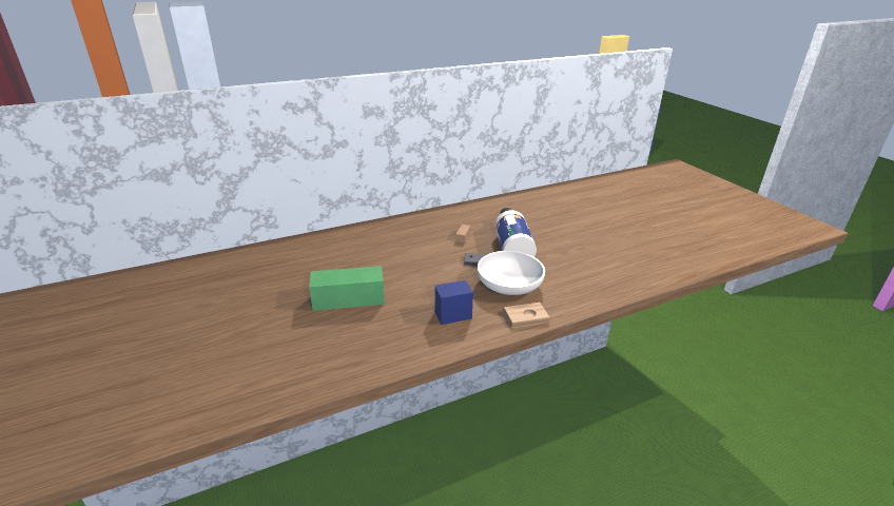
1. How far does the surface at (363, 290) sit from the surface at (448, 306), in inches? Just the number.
7
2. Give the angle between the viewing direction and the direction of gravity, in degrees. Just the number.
59
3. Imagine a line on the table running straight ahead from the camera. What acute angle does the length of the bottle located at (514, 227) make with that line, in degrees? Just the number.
4
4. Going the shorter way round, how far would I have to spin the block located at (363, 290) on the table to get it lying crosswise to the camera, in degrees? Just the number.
10
